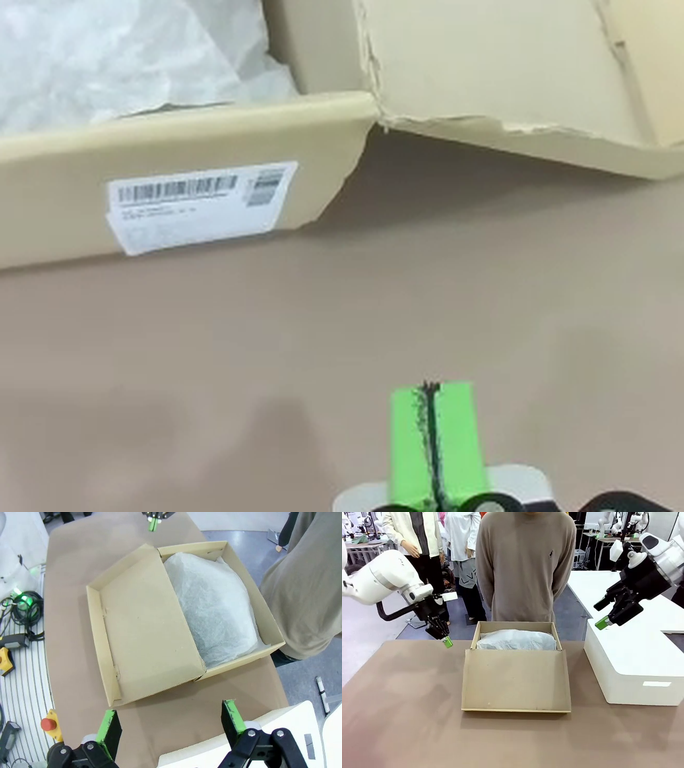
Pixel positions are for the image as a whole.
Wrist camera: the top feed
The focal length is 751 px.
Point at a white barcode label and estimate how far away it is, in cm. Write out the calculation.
Position in the image: (196, 201)
Opposite edges: (108, 220), (284, 200)
Size in the image = √((284 - 108)² + (220 - 200)²) = 177 px
Actual size ≈ 5.2 cm
Depth = focal length · actual size / size in the image = 751 · 5.2 / 177 = 22.1 cm
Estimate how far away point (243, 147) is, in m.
0.178
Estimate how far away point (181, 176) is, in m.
0.184
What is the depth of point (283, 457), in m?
0.265
